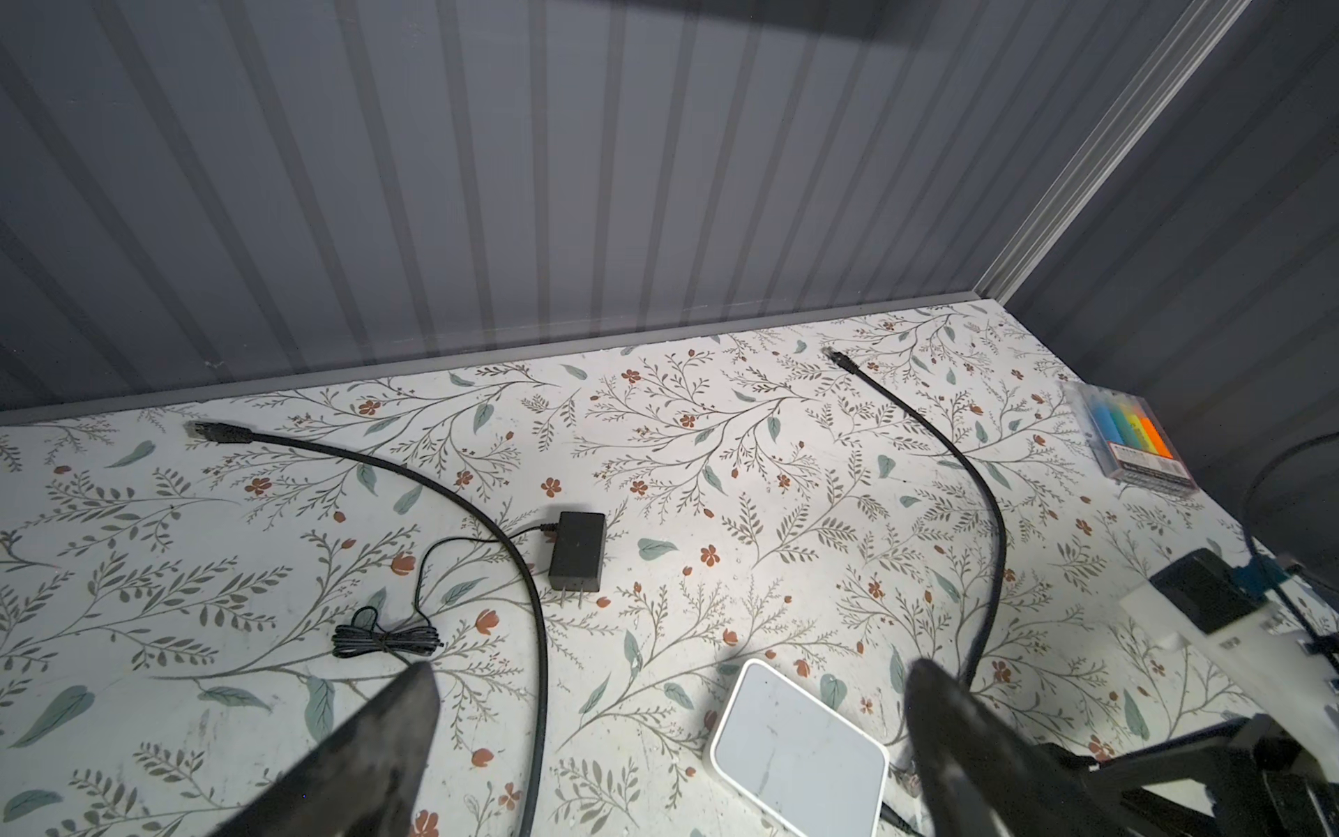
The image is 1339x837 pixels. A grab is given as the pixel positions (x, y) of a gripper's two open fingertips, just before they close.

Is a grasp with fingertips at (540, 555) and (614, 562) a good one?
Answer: Yes

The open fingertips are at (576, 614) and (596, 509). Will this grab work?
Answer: Yes

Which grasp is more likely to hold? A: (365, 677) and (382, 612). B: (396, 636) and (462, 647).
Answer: A

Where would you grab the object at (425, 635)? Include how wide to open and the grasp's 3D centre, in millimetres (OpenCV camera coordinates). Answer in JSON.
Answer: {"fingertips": [[379, 679], [397, 617]], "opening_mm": 36, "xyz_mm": [-181, 138, 302]}

